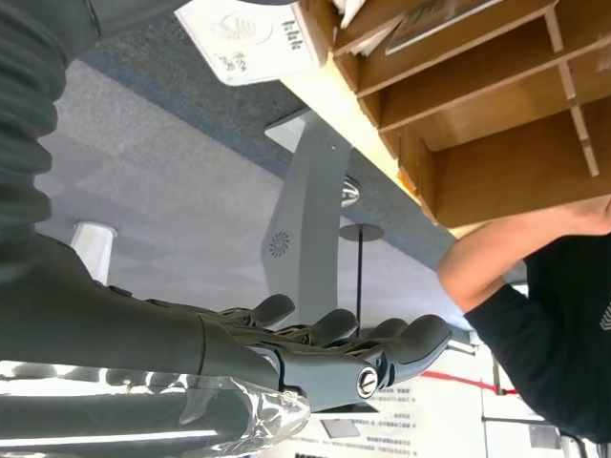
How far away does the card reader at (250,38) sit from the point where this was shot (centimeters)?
approx. 28.8 centimeters
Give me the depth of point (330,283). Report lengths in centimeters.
approx. 145.2 centimeters
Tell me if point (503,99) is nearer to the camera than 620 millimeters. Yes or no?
yes
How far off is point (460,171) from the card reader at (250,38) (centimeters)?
approx. 17.0 centimeters
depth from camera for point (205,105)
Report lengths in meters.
approx. 1.645 meters
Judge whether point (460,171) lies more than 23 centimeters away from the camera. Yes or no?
yes
